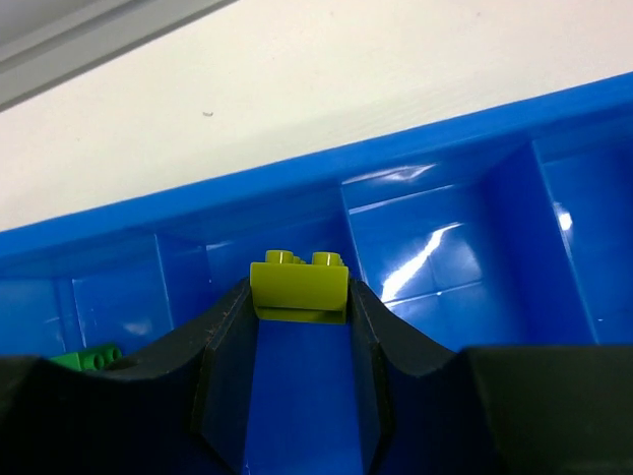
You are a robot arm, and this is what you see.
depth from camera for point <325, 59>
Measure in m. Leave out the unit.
0.237

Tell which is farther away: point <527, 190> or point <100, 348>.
point <100, 348>

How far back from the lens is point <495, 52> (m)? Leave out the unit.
0.229

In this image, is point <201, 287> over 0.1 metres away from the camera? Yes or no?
Yes

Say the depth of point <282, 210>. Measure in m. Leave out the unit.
0.185

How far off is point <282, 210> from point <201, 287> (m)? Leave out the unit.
0.062

